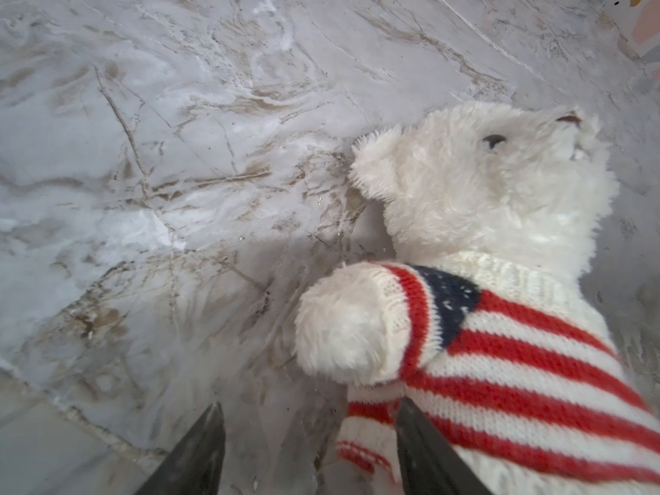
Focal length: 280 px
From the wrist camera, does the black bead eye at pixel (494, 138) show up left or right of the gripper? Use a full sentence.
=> Aligning the TCP with the black bead eye at pixel (494, 138) requires a shift to the right.
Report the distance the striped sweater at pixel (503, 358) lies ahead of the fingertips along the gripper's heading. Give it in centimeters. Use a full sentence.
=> Projected onto the approach axis, the distance from the fingertips to the striped sweater at pixel (503, 358) comes to 1.2 cm.
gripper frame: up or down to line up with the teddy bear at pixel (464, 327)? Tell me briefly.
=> Move the gripper up.
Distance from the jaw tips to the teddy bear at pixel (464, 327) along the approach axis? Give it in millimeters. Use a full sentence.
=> Projected onto the approach axis, the distance from the fingertips to the teddy bear at pixel (464, 327) comes to 21 mm.
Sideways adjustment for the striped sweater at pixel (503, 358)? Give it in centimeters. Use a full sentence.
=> Measured sideways from the fingers, the position of the striped sweater at pixel (503, 358) is 7.0 cm right.
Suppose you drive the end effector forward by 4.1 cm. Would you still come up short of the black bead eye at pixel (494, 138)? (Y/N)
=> Y
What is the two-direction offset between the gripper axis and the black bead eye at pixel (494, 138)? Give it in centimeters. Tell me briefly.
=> You'd move 9.5 cm right and 7.6 cm up.
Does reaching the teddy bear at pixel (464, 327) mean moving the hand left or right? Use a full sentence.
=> From the hand's current position, the teddy bear at pixel (464, 327) is to the right.
